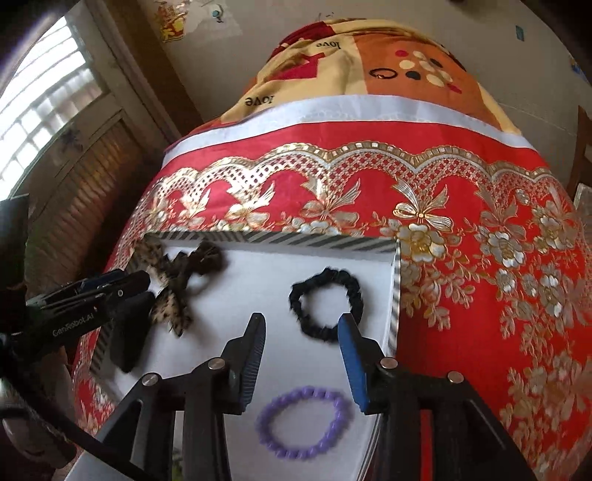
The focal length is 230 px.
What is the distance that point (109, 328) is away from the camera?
0.223m

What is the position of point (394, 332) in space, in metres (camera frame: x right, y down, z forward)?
(0.065, 0.047, 0.139)

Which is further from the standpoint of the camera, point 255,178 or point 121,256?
point 121,256

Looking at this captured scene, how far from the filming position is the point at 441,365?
14.3 cm

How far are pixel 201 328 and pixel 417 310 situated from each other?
0.207 metres

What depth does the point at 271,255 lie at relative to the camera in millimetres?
239

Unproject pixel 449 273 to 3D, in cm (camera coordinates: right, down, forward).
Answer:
(14.1, 1.1, 17.9)

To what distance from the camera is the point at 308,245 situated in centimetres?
21.1

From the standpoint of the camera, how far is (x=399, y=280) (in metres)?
0.152

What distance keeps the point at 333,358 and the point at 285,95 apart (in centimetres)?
38.0

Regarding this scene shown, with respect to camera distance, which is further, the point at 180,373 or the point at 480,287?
the point at 180,373

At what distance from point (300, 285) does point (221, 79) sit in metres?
0.689

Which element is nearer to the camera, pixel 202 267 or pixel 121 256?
pixel 202 267

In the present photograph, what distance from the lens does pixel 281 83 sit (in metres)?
0.307

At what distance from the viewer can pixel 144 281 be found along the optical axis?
0.587 ft

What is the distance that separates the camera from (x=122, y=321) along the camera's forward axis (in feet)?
0.684

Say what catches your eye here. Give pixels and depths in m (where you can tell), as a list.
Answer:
- purple beaded ring [306,390]
- slatted cover [56,130]
- leopard-print bow [170,307]: 0.206 m
- brown bow [207,259]: 0.239 m
- black scrunchie [325,274]: 0.200 m

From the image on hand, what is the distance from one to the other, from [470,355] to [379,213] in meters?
0.171
